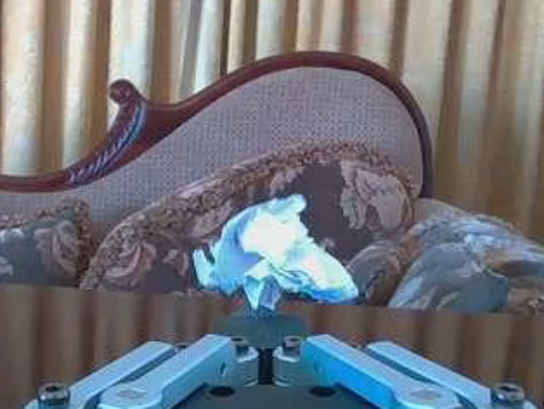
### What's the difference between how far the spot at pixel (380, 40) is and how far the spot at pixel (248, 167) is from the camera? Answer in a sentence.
From the camera, the spot at pixel (380, 40) is more distant than the spot at pixel (248, 167) by 0.79 meters.

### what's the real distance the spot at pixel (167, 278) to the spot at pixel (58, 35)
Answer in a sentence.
The spot at pixel (58, 35) lies at a distance from the spot at pixel (167, 278) of about 1.12 meters.

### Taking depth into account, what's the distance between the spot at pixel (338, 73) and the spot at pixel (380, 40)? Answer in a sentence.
A straight line from the spot at pixel (338, 73) to the spot at pixel (380, 40) would be 0.64 meters long.

